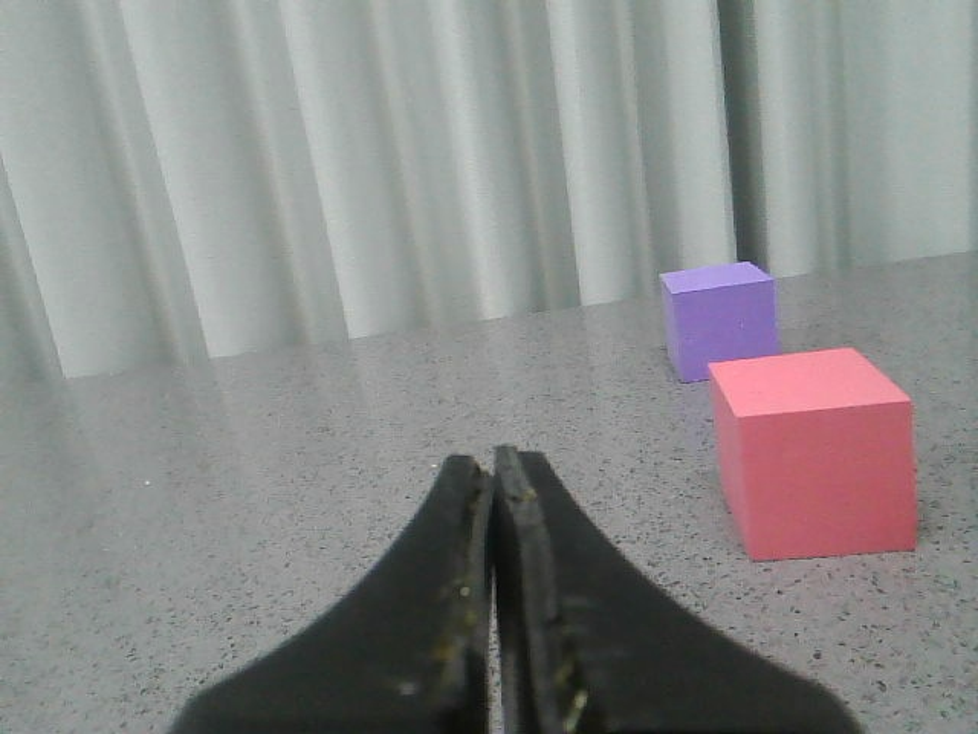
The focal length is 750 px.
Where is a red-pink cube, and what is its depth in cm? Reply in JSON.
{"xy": [813, 424], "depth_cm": 27.2}
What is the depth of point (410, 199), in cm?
72.0
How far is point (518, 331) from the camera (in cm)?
66.7
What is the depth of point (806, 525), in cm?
28.4
